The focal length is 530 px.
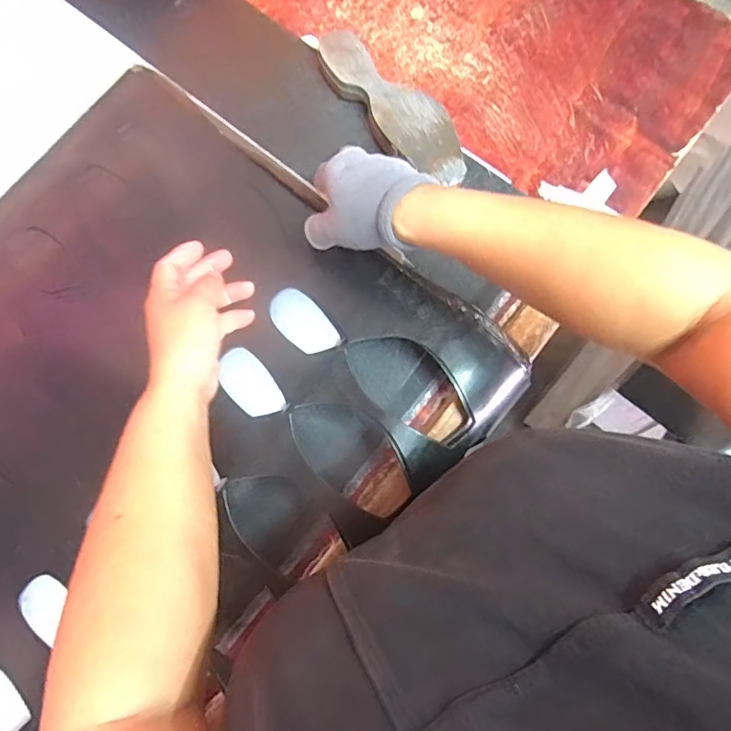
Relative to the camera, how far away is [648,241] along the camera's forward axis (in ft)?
0.954

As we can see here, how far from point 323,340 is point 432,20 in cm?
37.2

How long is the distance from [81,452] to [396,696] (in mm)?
343

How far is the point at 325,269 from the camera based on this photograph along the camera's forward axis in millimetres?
456

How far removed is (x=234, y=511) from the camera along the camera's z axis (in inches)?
17.60

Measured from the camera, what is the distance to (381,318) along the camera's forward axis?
445mm

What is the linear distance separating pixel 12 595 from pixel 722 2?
7.288 feet

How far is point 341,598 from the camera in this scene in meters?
0.234

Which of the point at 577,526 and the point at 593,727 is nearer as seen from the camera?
the point at 593,727

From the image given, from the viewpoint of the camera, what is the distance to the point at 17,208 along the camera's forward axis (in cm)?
47.4

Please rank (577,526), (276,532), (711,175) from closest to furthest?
(577,526)
(276,532)
(711,175)

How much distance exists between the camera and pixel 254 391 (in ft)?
1.418

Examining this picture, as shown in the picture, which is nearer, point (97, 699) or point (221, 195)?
point (97, 699)

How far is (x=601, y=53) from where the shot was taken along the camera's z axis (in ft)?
1.768

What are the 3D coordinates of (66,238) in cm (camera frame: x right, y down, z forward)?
(-26.5, -11.3, 46.6)

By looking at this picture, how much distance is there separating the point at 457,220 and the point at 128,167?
31.6cm

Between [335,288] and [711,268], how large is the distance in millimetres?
272

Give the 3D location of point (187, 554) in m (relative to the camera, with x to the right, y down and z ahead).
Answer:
(-0.105, 0.111, 0.310)

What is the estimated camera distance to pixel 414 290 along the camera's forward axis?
1.468 feet

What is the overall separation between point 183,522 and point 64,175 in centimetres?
35.1

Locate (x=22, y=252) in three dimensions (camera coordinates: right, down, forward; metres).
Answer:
(-0.302, -0.099, 0.462)

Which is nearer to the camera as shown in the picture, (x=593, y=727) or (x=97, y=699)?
(x=593, y=727)

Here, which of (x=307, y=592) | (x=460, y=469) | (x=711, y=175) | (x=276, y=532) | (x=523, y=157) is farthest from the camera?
(x=711, y=175)
